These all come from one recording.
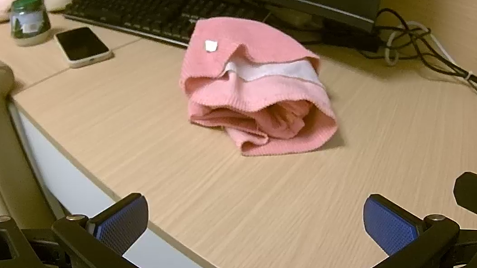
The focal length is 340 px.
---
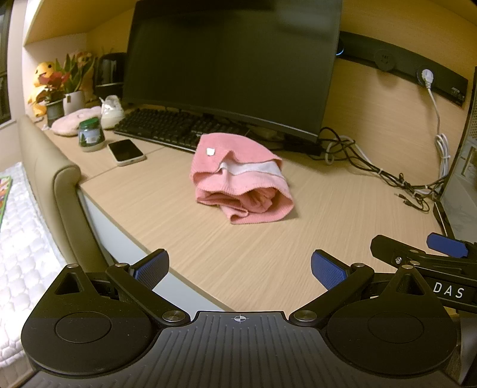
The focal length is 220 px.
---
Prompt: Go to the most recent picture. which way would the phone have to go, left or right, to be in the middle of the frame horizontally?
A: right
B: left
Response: A

